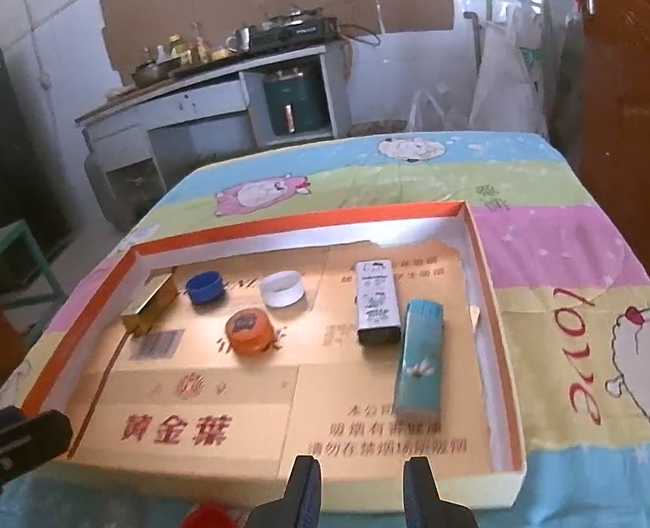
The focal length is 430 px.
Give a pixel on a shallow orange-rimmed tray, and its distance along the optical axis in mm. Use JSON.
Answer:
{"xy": [495, 327], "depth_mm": 207}

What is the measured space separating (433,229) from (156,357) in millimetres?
226

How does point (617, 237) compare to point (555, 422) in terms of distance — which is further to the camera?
point (617, 237)

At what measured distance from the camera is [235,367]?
255 mm

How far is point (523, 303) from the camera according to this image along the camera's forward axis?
25.8 centimetres

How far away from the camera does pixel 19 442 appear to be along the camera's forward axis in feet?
0.404

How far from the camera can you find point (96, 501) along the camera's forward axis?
192 millimetres

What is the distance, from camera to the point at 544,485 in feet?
0.500

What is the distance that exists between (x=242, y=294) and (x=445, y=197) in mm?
216

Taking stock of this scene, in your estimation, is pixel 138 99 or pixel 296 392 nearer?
pixel 296 392

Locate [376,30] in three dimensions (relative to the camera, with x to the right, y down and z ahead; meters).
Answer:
(0.208, -1.130, 1.827)

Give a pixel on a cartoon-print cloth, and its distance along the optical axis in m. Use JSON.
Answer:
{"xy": [617, 362], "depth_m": 0.202}

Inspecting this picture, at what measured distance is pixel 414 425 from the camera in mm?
197

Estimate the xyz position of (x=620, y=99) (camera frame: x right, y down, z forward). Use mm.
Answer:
(558, -364, 660)

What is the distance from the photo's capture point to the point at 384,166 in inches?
19.52

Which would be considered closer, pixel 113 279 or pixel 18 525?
pixel 18 525

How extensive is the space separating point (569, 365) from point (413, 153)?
0.373 m

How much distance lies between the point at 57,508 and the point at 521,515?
25.6cm

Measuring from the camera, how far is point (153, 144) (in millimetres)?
1811
